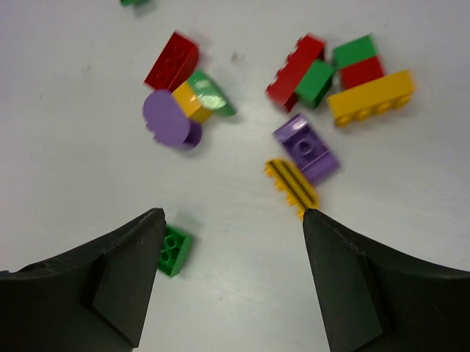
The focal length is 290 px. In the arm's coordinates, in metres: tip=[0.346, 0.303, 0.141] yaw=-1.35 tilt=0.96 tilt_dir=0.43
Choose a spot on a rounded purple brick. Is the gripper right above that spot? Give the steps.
Rounded purple brick: at (175, 131)
Spot straight below the gripper: (276, 205)
Gap right in the image ≈ -0.090 m
Gap up in the image ≈ 0.073 m
Image right, in the arm's axes = (cos(yaw), sin(yaw)) = (cos(-1.35), sin(-1.35)) = (0.219, -0.976)
Image up, in the arm's axes = (-sin(yaw), cos(yaw)) = (0.976, 0.219)
Move = gap right × image right + gap up × image up = -0.090 × (0.219, -0.976) + 0.073 × (0.976, 0.219) = (0.052, 0.104) m
Goal = tip + move = (0.346, 0.303) + (0.052, 0.104) = (0.398, 0.407) m
Distance to move = √(0.052² + 0.104²) = 0.116 m
Lined up (within 0.02 m)? 0.116 ≥ 0.02, so no
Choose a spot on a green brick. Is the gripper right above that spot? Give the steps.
Green brick: at (313, 86)
Spot straight below the gripper: (276, 205)
Gap right in the image ≈ 0.039 m
Gap up in the image ≈ 0.102 m
Image right, in the arm's axes = (cos(yaw), sin(yaw)) = (cos(-1.35), sin(-1.35)) = (0.219, -0.976)
Image up, in the arm's axes = (-sin(yaw), cos(yaw)) = (0.976, 0.219)
Move = gap right × image right + gap up × image up = 0.039 × (0.219, -0.976) + 0.102 × (0.976, 0.219) = (0.108, -0.016) m
Goal = tip + move = (0.346, 0.303) + (0.108, -0.016) = (0.454, 0.287) m
Distance to move = √(0.108² + (-0.016)²) = 0.109 m
Lined up (within 0.02 m)? 0.109 ≥ 0.02, so no
